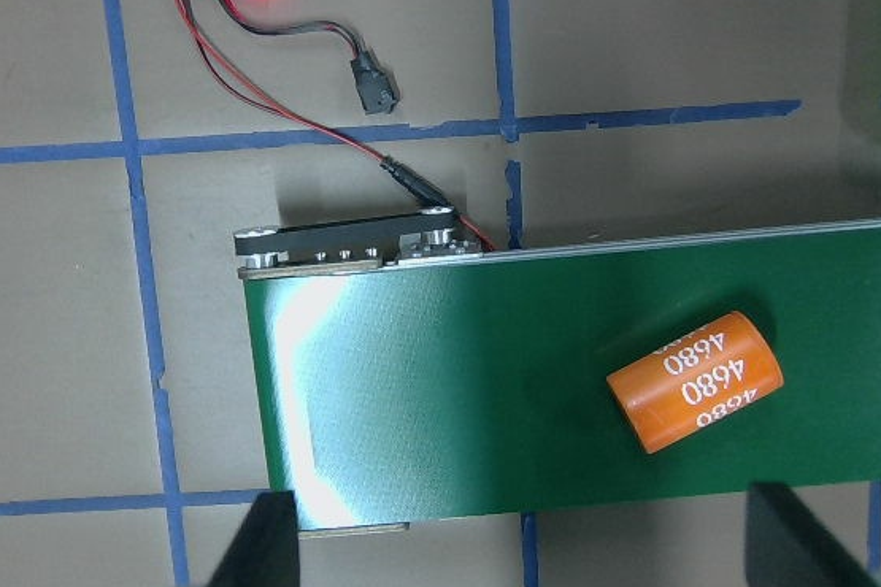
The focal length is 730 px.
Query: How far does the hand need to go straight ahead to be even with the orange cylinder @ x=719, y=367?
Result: 23.6 cm.
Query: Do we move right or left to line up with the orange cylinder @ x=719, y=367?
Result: Right.
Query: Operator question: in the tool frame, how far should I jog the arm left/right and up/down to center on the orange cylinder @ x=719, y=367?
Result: 13.0 cm right, 3.8 cm down.
